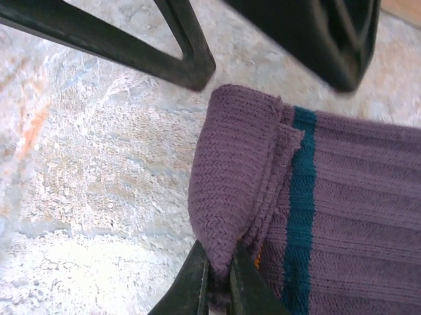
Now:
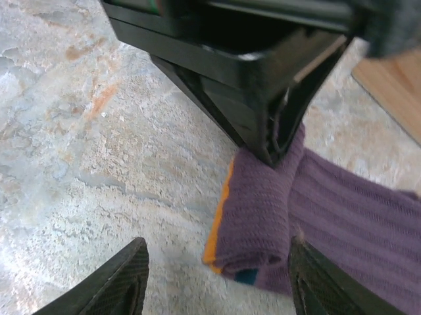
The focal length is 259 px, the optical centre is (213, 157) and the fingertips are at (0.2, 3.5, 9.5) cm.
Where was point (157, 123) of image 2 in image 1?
[97, 138]
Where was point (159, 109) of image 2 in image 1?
[97, 121]
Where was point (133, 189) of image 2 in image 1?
[80, 228]
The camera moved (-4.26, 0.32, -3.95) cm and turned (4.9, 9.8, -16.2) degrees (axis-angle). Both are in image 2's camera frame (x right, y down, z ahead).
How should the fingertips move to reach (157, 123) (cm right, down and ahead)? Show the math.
In image 1: (97, 138)
Lens distortion: small
Without the rotation = (97, 138) rotated by (-4.9, -9.8, 16.2) degrees = (49, 118)
Parallax in x = 49 - 157 = -108 px
Pixels from centre = 49 - 213 = -164 px
Depth = (focal length × move right - pixels from centre × move ahead) / parallax = (259 × (-4.26) - (-164) × (-3.95)) / (-108) = (-1103.34 - 647.8) / (-108) = -1751.14 / (-108) = 16.2 cm
Right of the camera = (x - centre x) × depth / focal length = (157 - 213) × 16.2 / 259 = -3.5 cm
Down from the camera = (y - centre y) × depth / focal length = (123 - 157) × 16.2 / 259 = -2.1 cm
From the fingertips = (right, down, depth) - fingertips = (-3.5, -2.1, 16.2) - (0.2, 3.5, 9.5) = (-3.7, -5.6, 6.7) cm
Between the fingers? no
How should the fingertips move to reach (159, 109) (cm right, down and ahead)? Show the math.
In image 1: (97, 121)
Lens distortion: small
Without the rotation = (97, 121) rotated by (-4.9, -9.8, 16.2) degrees = (55, 101)
Parallax in x = 55 - 159 = -104 px
Pixels from centre = 55 - 213 = -158 px
Depth = (focal length × move right - pixels from centre × move ahead) / parallax = (259 × (-4.26) - (-158) × (-3.95)) / (-104) = (-1103.34 - 624.1) / (-104) = -1727.44 / (-104) = 16.6 cm
Right of the camera = (x - centre x) × depth / focal length = (159 - 213) × 16.6 / 259 = -3.5 cm
Down from the camera = (y - centre y) × depth / focal length = (109 - 157) × 16.6 / 259 = -3.1 cm
From the fingertips = (right, down, depth) - fingertips = (-3.5, -3.1, 16.6) - (0.2, 3.5, 9.5) = (-3.7, -6.6, 7.1) cm
Between the fingers? no
